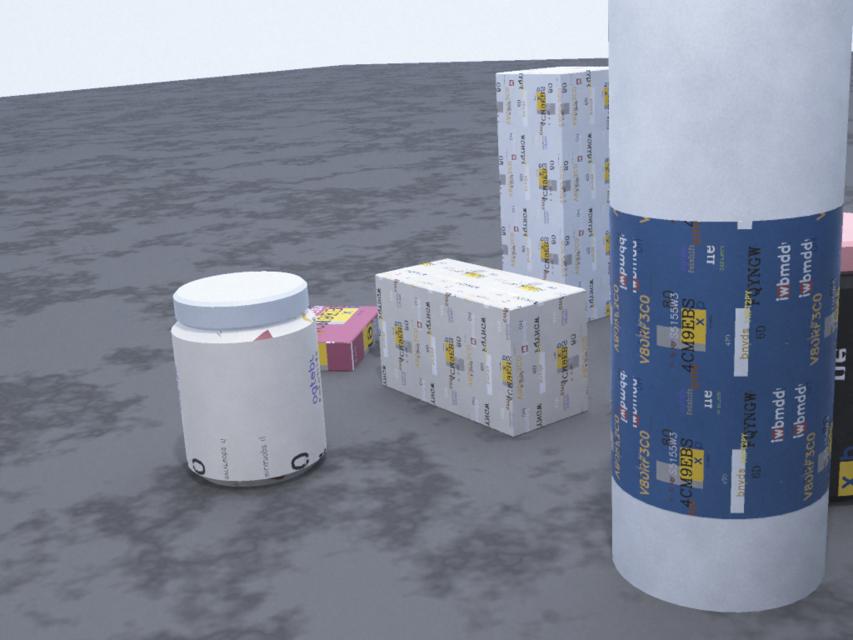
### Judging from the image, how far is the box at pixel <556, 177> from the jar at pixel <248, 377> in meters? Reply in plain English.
It comes to 0.332 metres.

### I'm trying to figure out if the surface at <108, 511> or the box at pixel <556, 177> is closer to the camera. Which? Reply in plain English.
The surface at <108, 511> is nearer.

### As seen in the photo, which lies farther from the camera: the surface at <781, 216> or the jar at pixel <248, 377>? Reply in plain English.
The more distant is the jar at pixel <248, 377>.

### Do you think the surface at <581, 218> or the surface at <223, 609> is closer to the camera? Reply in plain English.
The surface at <223, 609> is closer to the camera.

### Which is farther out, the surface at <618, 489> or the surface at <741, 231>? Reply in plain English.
The surface at <618, 489> is deeper.

